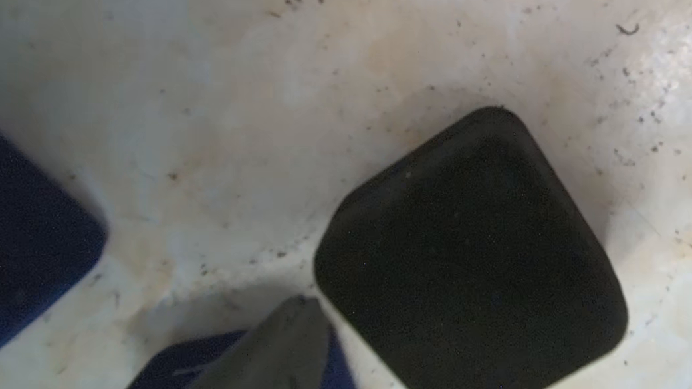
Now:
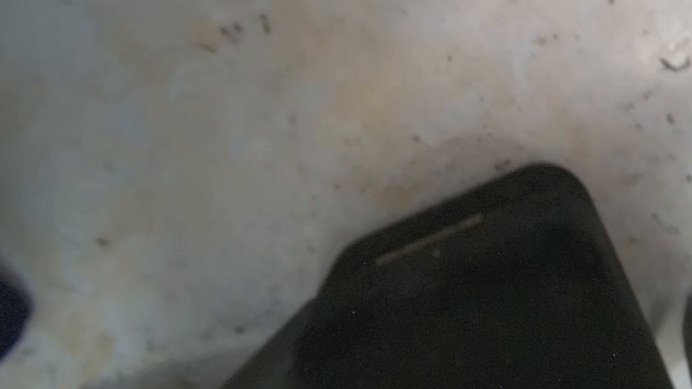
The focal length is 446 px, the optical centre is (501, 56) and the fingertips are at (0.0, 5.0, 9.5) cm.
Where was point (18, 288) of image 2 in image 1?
[97, 217]
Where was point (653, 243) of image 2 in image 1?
[615, 175]
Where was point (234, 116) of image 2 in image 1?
[290, 69]
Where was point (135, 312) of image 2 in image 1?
[194, 239]
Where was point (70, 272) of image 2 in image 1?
[143, 203]
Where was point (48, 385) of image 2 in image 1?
[112, 308]
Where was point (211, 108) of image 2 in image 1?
[272, 63]
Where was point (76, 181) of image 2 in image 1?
[158, 125]
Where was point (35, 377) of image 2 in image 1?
[102, 300]
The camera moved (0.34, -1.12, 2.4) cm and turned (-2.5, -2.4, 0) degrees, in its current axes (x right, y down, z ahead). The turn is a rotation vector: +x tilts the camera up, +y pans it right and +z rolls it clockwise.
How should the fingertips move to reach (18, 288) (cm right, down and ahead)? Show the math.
In image 1: (97, 217)
Lens distortion: small
With the camera's turn undone = (97, 217) rotated by (2.5, 2.4, 0) degrees = (135, 190)
Parallax in x = 135 - 18 = 117 px
Pixels from centre = 135 - 501 = -366 px
Depth = (focal length * move right - pixels from centre * move ahead) / parallax = (446 * 0.34 - (-366) * 2.4) / 117 = (151.64 - (-878.4)) / 117 = 1030.04 / 117 = 8.8 cm
Right of the camera ≈ -9.6 cm
Down from the camera ≈ 4.3 cm
From the fingertips = (right, down, depth) - fingertips = (-9.6, 4.3, 8.8) - (0.0, 5.0, 9.5) = (-9.6, -0.7, -0.7) cm
Between the fingers? no
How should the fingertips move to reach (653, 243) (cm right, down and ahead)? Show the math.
In image 1: (615, 175)
Lens distortion: small
With the camera's turn undone = (615, 175) rotated by (2.5, 2.4, 0) degrees = (634, 156)
Parallax in y = 156 - 243 = -87 px
Pixels from centre = 156 - 56 = 100 px
Depth = (focal length * move down - pixels from centre * move ahead) / parallax = (446 * (-1.12) - 100 * 2.4) / (-87) = (-499.52 - 240) / (-87) = -739.52 / (-87) = 8.5 cm
Right of the camera ≈ 2.9 cm
Down from the camera ≈ 3.3 cm
From the fingertips = (right, down, depth) - fingertips = (2.9, 3.3, 8.5) - (0.0, 5.0, 9.5) = (2.9, -1.7, -1.0) cm
Between the fingers? no
